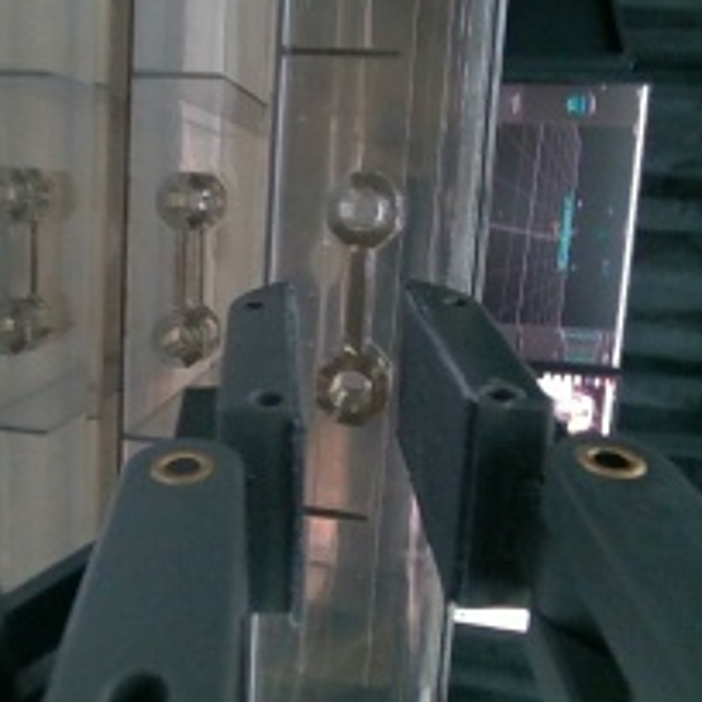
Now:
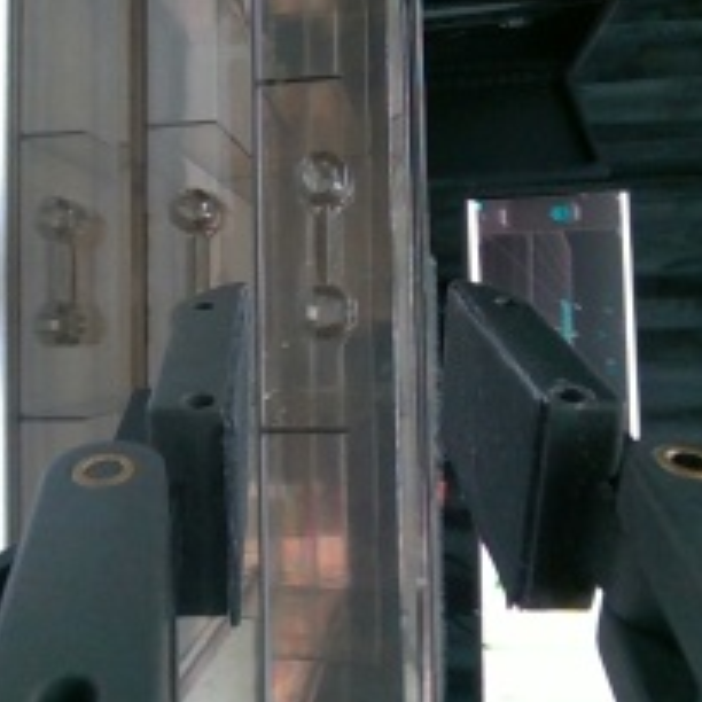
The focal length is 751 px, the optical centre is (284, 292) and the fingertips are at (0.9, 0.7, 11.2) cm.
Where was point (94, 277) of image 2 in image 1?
[60, 256]
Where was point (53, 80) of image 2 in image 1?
out of view
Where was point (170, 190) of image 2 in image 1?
[157, 163]
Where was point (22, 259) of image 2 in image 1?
out of view
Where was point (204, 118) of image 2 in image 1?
[207, 68]
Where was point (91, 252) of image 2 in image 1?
[56, 227]
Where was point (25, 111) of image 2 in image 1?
out of view
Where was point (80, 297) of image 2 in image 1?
[42, 285]
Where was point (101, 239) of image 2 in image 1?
[70, 209]
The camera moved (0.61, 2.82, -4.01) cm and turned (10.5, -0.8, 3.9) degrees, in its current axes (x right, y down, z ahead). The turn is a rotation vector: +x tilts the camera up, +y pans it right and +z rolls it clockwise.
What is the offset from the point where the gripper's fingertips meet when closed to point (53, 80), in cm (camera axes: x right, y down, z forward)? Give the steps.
Same point in image 1: out of view, so can't triangulate
Depth ≈ 18.9 cm
Right of the camera = (x − centre x) × depth / focal length = (53 − 284) × 18.9 / 751 = -5.8 cm
Down from the camera = (y − centre y) × depth / focal length = (80 − 292) × 18.9 / 751 = -5.3 cm
From the fingertips = (right, down, depth) − fingertips = (-5.8, -5.3, 18.9) − (0.9, 0.7, 11.2) = (-6.7, -6.0, 7.7) cm
Is that point where the fingertips would close? no
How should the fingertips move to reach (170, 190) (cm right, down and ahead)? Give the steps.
Same point in image 1: (157, 163)
Lens distortion: small
With the camera's turn undone = (157, 163) rotated by (-10.5, 0.8, -3.9) degrees = (166, 310)
Parallax in y = 310 − 190 = 120 px
Pixels from centre = 310 − 292 = 18 px
Depth = (focal length × move down − pixels from centre × move ahead) / parallax = (751 × 2.82 − 18 × (-4.01)) / 120 = (2117.82 − (-72.18)) / 120 = 2190 / 120 = 18.2 cm
Right of the camera = (x − centre x) × depth / focal length = (170 − 284) × 18.2 / 751 = -2.8 cm
Down from the camera = (y − centre y) × depth / focal length = (190 − 292) × 18.2 / 751 = -2.5 cm
From the fingertips = (right, down, depth) − fingertips = (-2.8, -2.5, 18.2) − (0.9, 0.7, 11.2) = (-3.7, -3.2, 7.0) cm
Is that point where the fingertips would close? no
